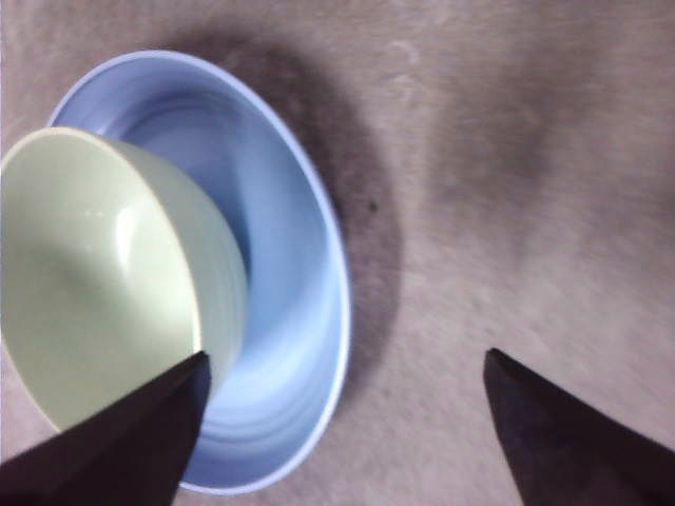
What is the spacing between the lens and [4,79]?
1.010 ft

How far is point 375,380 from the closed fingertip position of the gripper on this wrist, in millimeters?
88

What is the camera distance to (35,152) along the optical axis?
0.202m

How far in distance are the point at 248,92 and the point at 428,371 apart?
5.19 inches

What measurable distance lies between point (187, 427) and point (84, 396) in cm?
15.5

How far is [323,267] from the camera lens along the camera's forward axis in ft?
0.685

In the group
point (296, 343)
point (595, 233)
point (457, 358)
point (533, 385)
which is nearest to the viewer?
point (533, 385)

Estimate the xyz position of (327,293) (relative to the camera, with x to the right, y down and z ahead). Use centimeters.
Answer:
(-0.8, 1.8, 20.8)

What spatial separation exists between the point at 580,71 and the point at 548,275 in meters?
0.068

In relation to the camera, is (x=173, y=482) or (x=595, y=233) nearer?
(x=173, y=482)

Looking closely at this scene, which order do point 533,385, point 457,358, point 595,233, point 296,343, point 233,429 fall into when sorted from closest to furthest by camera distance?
point 533,385 → point 595,233 → point 457,358 → point 296,343 → point 233,429

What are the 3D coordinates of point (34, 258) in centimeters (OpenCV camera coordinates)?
(-15.3, 0.4, 23.5)

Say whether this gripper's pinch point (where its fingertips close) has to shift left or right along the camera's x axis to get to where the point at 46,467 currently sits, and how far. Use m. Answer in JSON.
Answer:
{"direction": "left", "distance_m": 0.046}

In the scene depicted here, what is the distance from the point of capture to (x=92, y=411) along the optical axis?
0.744ft

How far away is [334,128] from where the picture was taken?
0.200m

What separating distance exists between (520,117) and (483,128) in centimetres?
1.3

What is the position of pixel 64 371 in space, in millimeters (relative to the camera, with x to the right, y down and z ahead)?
(-137, 59, 233)

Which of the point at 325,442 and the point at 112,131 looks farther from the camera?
the point at 112,131

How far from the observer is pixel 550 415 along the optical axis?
0.089 metres

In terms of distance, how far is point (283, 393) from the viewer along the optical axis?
227 mm

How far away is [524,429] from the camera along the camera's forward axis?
99mm

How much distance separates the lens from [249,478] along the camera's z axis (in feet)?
0.698

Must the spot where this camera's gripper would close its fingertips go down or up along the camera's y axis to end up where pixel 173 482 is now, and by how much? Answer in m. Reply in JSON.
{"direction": "down", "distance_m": 0.020}

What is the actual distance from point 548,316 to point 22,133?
32.6cm

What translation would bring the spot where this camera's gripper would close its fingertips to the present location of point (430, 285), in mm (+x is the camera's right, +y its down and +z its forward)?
(33, -16, 65)

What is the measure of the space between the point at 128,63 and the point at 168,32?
37 mm
